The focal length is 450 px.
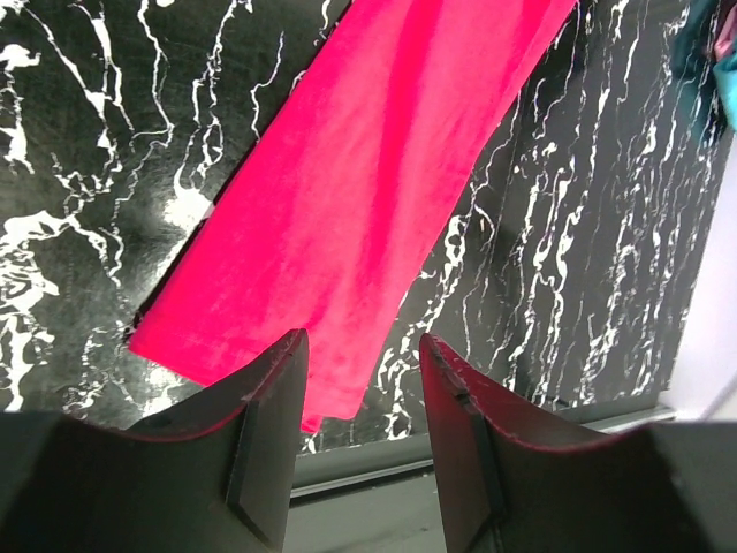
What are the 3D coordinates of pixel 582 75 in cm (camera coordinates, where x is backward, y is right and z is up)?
(-44.7, 21.3, 20.6)

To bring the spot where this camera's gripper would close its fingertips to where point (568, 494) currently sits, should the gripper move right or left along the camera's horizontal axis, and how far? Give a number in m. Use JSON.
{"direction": "right", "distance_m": 0.024}

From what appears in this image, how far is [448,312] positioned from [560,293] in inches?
6.80

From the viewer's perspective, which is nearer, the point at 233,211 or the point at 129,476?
the point at 129,476

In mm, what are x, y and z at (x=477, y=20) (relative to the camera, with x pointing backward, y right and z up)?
(-348, 84, 204)

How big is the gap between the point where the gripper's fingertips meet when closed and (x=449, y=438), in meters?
0.053

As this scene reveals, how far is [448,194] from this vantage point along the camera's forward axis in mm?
358

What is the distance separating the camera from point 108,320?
248 millimetres

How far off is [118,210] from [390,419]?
0.875 feet

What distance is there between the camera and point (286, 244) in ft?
0.948

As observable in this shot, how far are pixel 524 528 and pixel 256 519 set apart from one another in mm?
50

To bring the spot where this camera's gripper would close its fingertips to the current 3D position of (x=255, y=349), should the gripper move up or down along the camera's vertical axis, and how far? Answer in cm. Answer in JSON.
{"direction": "down", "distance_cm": 2.5}

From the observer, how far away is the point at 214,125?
260mm

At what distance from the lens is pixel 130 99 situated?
0.233 meters

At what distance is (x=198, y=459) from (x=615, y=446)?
4.7 centimetres

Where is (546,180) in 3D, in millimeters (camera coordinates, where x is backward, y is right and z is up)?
(-447, 176, 100)

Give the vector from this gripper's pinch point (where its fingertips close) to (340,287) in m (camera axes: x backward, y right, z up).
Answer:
(-0.171, -0.019, 0.015)

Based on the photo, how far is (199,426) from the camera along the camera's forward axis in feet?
0.218

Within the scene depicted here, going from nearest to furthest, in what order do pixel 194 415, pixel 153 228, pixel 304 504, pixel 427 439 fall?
pixel 194 415 → pixel 153 228 → pixel 304 504 → pixel 427 439

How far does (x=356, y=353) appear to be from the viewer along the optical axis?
1.116 feet

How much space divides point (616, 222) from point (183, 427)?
0.584 m

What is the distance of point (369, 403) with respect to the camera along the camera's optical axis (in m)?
0.371

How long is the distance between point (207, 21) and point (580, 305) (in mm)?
477

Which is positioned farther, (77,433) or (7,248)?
(7,248)

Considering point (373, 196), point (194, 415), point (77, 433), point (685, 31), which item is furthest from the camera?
point (685, 31)

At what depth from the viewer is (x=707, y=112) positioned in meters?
0.626
